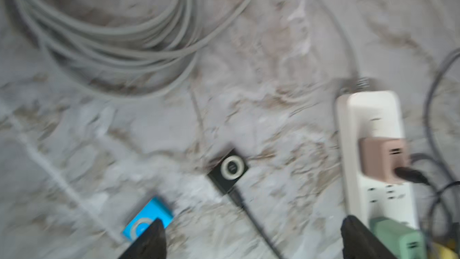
Which way must you shift to be aligned with the white power strip: left or right? Answer: right
Forward gap along the gripper's pointing direction between gripper tips and the white power strip? Report lengths in inches. Roughly is fine. Just the number. Answer: 7
